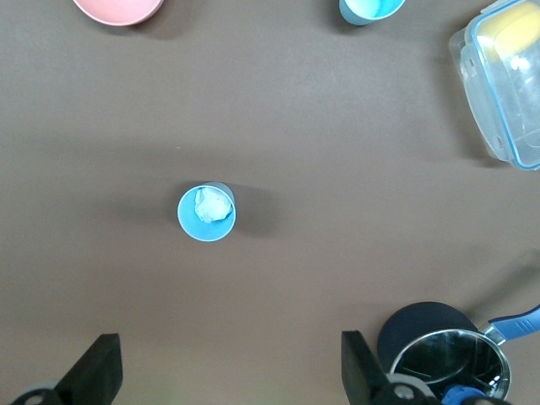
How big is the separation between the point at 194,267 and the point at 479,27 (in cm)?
50.4

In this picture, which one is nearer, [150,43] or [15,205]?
[150,43]

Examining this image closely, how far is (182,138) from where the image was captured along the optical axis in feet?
1.794

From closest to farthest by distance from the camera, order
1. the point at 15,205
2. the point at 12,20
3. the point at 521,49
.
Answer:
the point at 521,49 → the point at 12,20 → the point at 15,205

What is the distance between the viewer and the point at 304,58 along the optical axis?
0.517 m

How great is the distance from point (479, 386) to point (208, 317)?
0.425 meters

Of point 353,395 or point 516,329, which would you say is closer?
point 353,395

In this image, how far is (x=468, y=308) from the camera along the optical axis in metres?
0.607

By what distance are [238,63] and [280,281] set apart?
1.102 ft

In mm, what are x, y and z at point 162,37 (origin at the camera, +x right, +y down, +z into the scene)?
(-150, -230, 512)

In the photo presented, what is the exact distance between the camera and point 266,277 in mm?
600

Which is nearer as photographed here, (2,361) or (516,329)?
(516,329)

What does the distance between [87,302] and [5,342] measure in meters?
0.179

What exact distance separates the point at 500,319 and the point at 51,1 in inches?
30.23

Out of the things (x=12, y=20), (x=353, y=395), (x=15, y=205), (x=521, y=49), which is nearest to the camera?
(x=353, y=395)

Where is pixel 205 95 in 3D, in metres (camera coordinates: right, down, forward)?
(-0.093, -0.153, 0.531)

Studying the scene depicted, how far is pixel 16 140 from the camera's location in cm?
55.0

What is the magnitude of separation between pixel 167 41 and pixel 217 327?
1.475 feet

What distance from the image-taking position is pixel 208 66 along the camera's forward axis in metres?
0.521

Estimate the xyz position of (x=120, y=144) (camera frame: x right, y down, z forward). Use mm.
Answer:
(-223, -86, 550)

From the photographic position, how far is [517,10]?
443 mm

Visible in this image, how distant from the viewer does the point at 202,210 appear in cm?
55.4

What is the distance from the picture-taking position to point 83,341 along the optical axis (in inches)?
24.99
